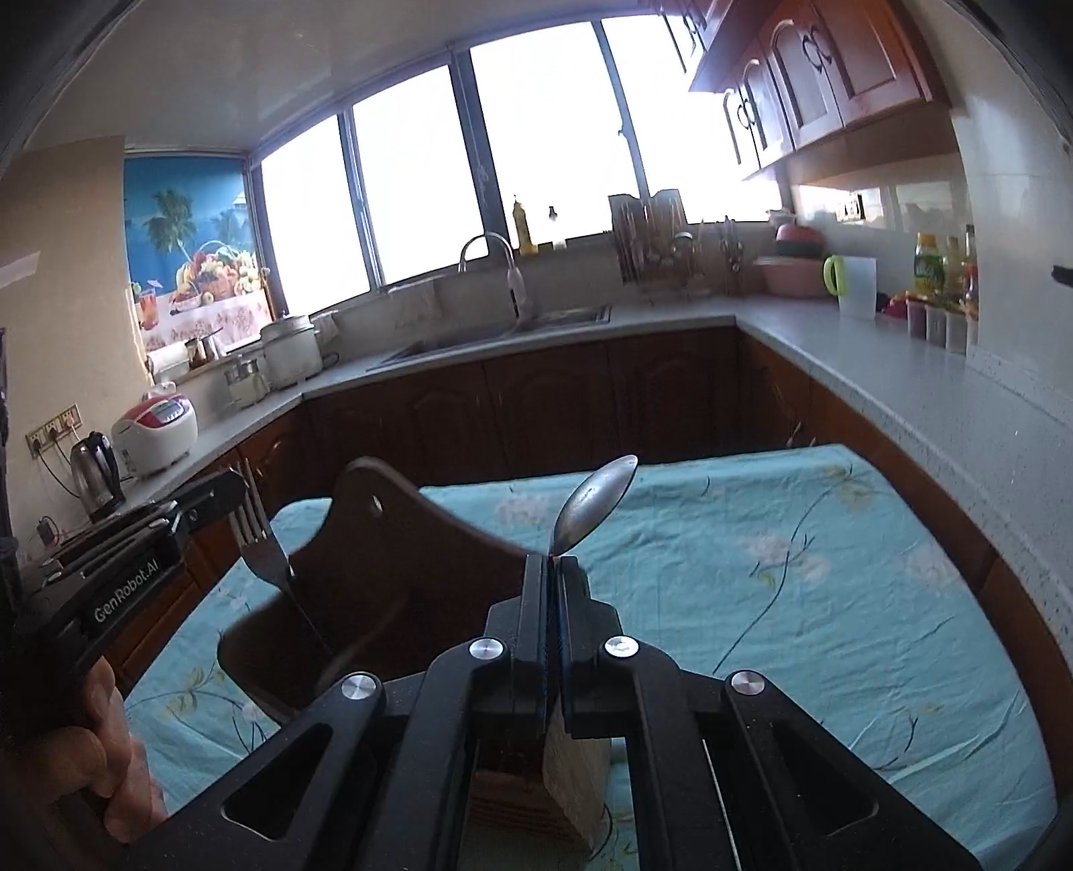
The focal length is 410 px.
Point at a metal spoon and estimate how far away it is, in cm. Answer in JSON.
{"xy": [601, 491], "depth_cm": 12.5}
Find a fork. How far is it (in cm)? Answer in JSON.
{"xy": [259, 545], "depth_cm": 16.1}
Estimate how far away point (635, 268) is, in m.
1.264
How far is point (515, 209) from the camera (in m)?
1.388
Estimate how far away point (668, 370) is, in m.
1.056
